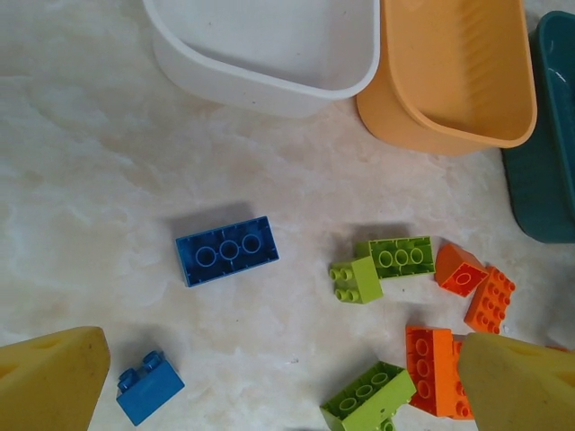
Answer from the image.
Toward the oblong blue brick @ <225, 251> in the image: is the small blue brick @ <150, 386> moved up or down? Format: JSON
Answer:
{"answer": "up"}
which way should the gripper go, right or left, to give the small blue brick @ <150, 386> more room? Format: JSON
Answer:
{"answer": "right"}
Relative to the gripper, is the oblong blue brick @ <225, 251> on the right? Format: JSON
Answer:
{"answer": false}
